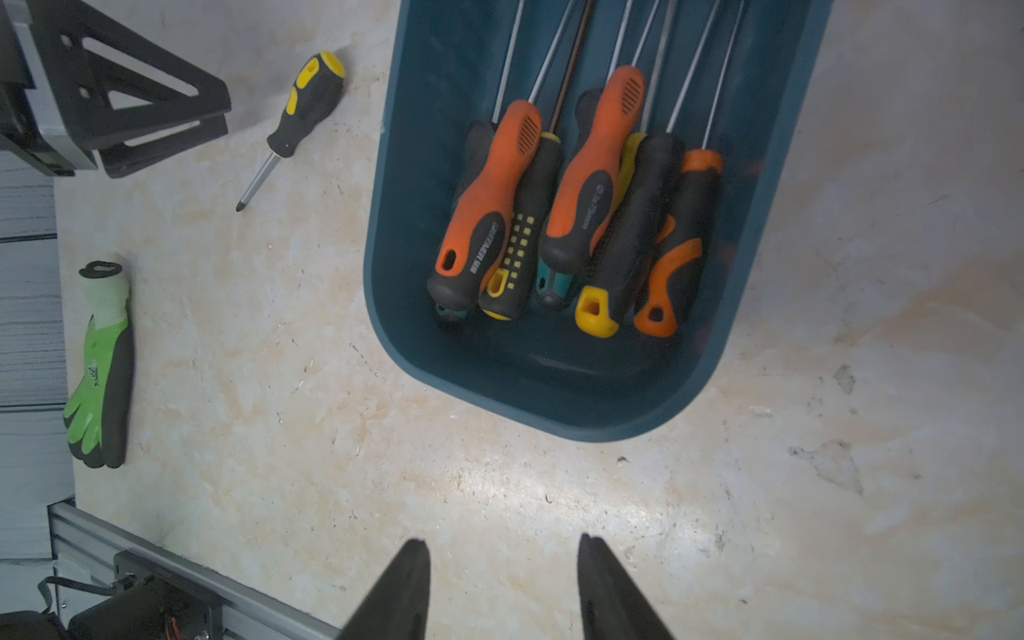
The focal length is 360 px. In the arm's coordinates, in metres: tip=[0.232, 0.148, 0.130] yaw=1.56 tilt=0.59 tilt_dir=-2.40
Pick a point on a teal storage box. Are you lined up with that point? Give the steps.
Teal storage box: at (553, 399)
Where the gripper would land: (595, 423)
Gap right in the image ~ -0.012 m
Gap up in the image ~ 0.020 m
Image right, in the arm's axes = (cos(yaw), sin(yaw)) = (cos(1.56), sin(1.56)) = (0.011, 1.000)
Image up, in the arm's axes = (-sin(yaw), cos(yaw)) = (-1.000, 0.011)
Move = gap right * image right + gap up * image up = -0.012 * (0.011, 1.000) + 0.020 * (-1.000, 0.011) = (-0.020, -0.012) m
Goal = tip + move = (0.232, 0.148) + (-0.020, -0.012) = (0.212, 0.136) m
Distance to move = sqrt((-0.020)**2 + (-0.012)**2) = 0.023 m
Lined up (within 0.02 m)? 0.023 >= 0.02, so no
